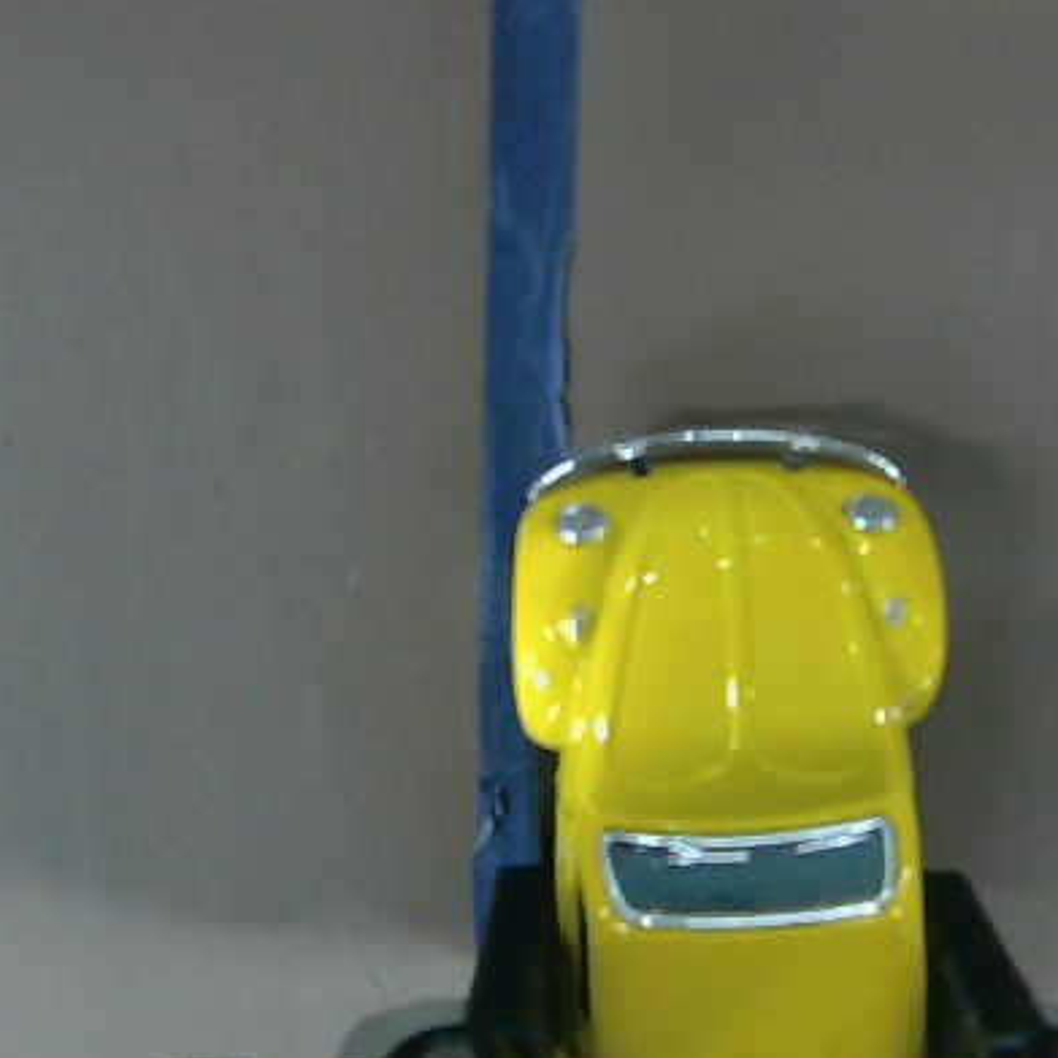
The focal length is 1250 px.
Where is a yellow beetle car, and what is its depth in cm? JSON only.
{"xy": [729, 596], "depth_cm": 13.1}
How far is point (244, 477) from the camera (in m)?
0.149
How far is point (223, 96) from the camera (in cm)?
14.1
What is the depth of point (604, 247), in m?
0.147
